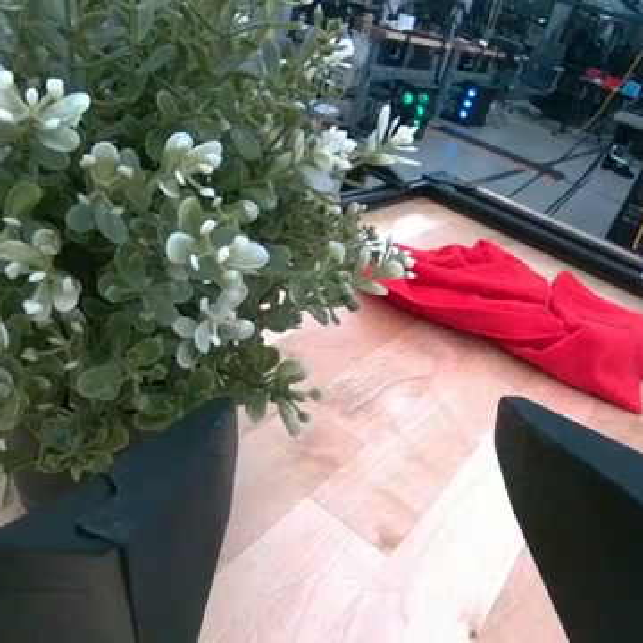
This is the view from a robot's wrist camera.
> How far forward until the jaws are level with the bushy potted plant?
Approx. 1.1cm.
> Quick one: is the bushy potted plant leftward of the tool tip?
yes
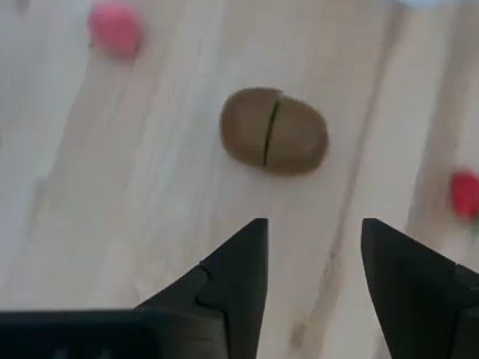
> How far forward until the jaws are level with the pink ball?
Approx. 14.3cm.
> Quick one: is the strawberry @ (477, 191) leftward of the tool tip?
no
